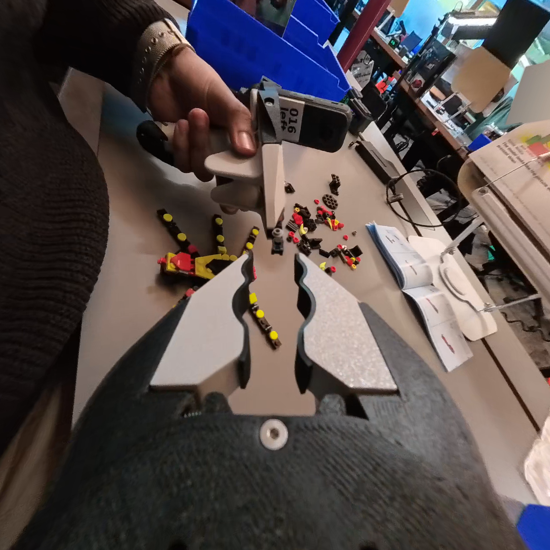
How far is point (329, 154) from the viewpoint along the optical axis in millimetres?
503

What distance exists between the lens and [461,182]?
397 millimetres

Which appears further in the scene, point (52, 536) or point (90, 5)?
point (90, 5)

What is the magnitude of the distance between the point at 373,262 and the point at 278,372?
0.843 feet

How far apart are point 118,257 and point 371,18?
1021 millimetres

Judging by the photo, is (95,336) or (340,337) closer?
(340,337)

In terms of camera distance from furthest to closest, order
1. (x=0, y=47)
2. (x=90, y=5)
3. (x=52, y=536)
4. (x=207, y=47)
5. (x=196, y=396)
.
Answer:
(x=207, y=47) > (x=90, y=5) > (x=0, y=47) > (x=196, y=396) > (x=52, y=536)

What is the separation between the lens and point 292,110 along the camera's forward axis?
238 mm

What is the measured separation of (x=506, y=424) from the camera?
0.34 meters

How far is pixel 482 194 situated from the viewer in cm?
36.1

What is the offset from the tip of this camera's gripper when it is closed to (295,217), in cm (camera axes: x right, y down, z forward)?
(2.9, -6.7, 17.7)

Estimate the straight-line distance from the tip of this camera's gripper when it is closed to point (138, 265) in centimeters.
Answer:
12.7

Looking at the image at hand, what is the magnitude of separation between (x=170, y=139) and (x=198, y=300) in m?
0.19

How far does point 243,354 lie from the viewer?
0.237 ft

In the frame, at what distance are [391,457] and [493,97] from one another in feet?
7.45

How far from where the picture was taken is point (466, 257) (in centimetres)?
247.8

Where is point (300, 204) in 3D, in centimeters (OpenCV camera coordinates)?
(4.0, -11.1, 36.1)

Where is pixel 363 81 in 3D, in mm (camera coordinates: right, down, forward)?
(1127, -2468, 2943)

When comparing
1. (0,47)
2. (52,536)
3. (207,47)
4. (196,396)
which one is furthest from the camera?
(207,47)

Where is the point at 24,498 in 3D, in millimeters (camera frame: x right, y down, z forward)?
(-132, 118, 122)

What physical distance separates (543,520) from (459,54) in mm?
2328

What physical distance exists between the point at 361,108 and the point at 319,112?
0.49m

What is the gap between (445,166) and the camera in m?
1.59

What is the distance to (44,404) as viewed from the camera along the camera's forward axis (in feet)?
0.45

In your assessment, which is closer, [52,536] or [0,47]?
[52,536]

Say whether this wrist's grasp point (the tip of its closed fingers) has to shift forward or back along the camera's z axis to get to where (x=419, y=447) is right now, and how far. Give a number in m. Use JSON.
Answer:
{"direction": "back", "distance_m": 0.101}

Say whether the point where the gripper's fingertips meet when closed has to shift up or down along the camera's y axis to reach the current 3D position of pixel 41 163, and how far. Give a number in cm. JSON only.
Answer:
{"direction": "up", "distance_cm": 6.4}
